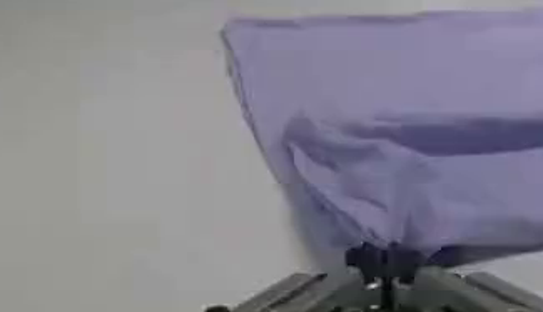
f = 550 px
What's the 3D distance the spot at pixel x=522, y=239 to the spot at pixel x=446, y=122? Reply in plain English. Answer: From the spot at pixel x=522, y=239 to the spot at pixel x=446, y=122 it is 9.3 centimetres.
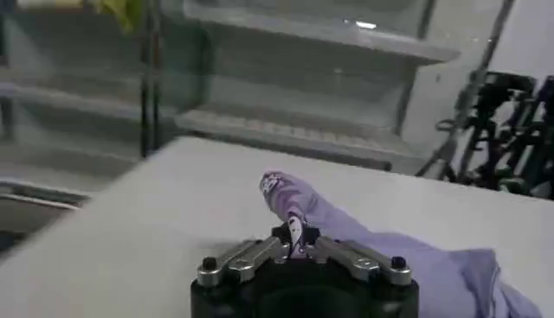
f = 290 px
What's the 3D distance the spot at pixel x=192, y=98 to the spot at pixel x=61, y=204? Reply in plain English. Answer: From the spot at pixel x=192, y=98 to the spot at pixel x=61, y=204 it is 63.3 centimetres.
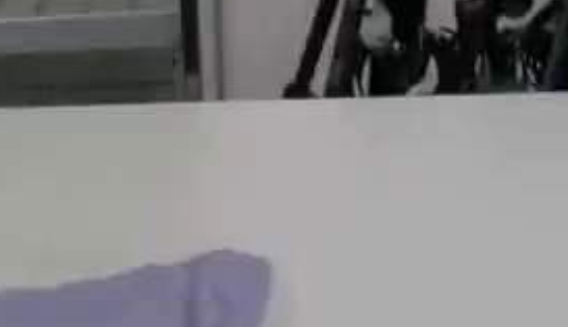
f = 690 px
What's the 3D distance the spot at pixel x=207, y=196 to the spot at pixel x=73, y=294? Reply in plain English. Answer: From the spot at pixel x=207, y=196 to the spot at pixel x=73, y=294 it is 8.7 centimetres.
